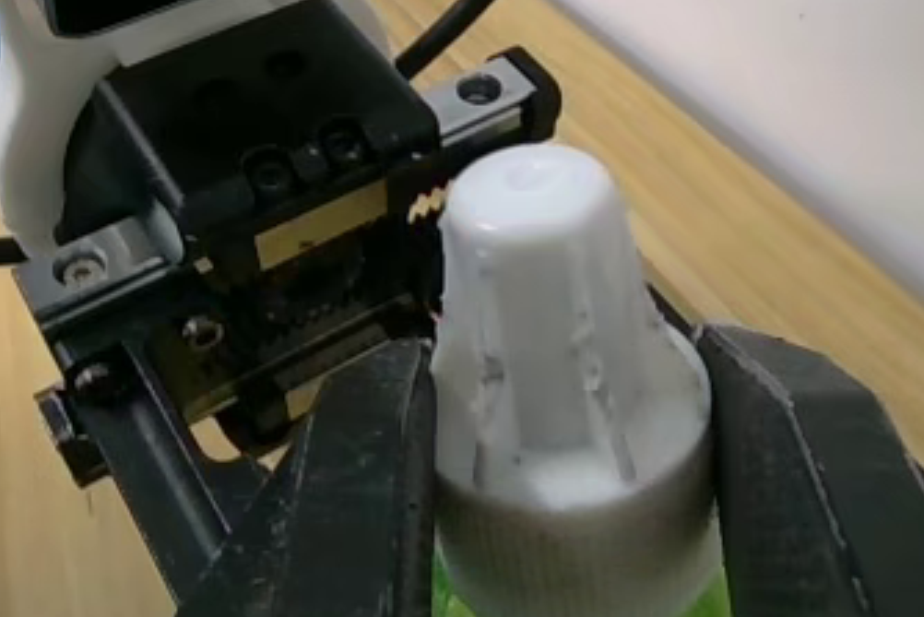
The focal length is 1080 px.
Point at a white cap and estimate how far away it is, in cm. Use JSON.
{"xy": [576, 521], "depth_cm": 8.8}
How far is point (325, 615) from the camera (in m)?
0.062
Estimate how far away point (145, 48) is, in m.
0.137
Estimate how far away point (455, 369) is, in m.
0.089
